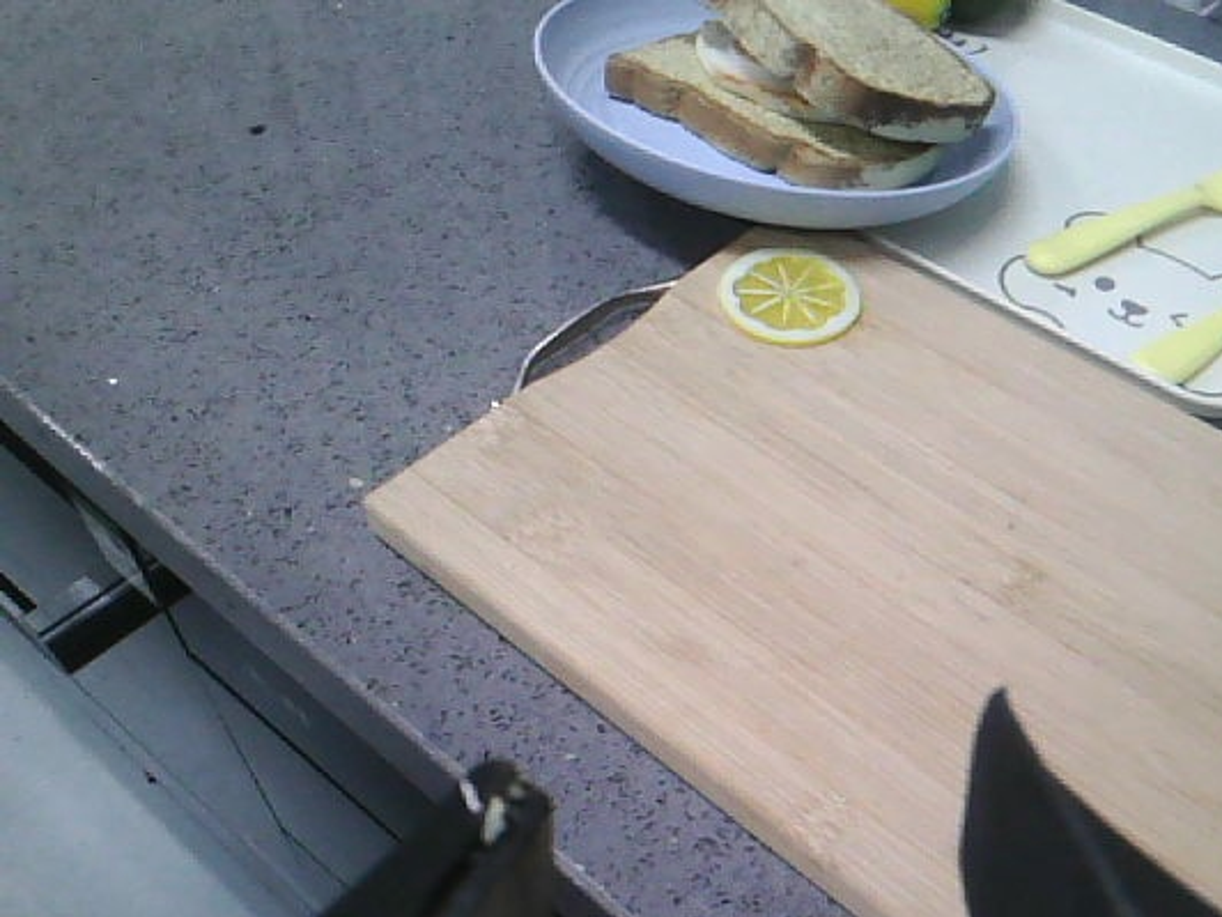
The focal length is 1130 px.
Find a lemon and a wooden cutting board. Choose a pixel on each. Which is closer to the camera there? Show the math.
Lemon: pixel (789, 297), depth ~ 45.7 cm
Wooden cutting board: pixel (789, 557), depth ~ 37.6 cm
Compare the depths: 37.6 < 45.7
Closer: wooden cutting board
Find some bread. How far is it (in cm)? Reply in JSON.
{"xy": [660, 74], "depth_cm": 51.8}
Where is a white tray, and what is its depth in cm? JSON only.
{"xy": [1131, 116], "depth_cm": 59.9}
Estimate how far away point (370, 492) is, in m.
0.383
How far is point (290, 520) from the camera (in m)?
0.391
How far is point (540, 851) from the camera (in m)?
0.111
